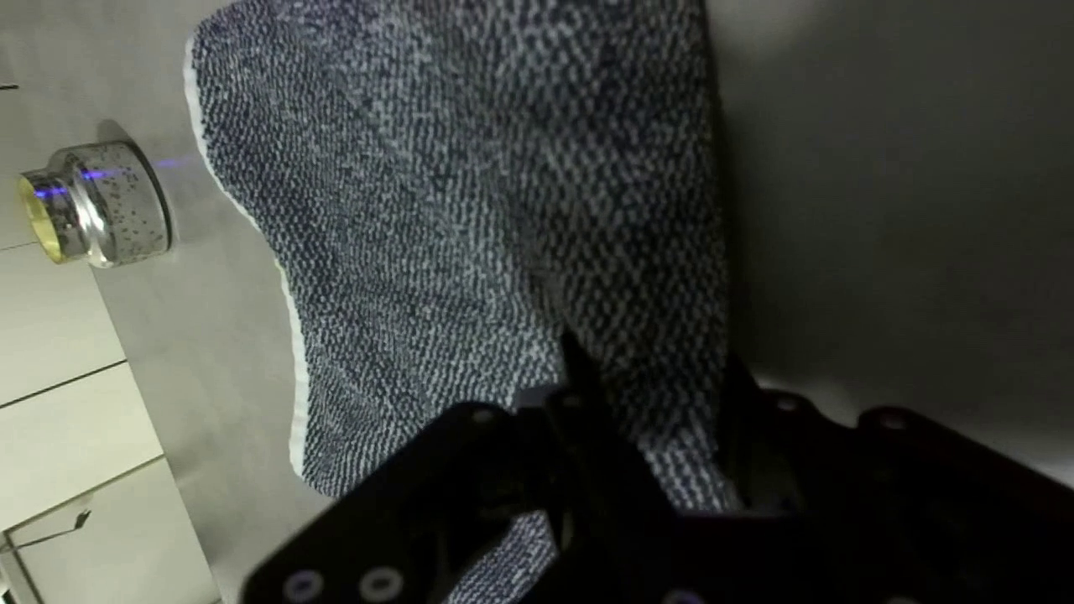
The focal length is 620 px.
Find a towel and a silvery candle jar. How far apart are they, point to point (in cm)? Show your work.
Towel: pixel (402, 218), depth ≈ 20.9 cm
Silvery candle jar: pixel (126, 201), depth ≈ 39.4 cm
Gap in the image plane ≈ 22.0 cm
Depth gap = 39.4 − 20.9 = 18.5 cm
Total distance = √(gap in the image plane² + depth gap²) = √(22.0² + 18.5²) = 28.7 cm
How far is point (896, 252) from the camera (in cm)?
13.8
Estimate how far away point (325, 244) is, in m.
0.241
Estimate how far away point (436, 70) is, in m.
0.177
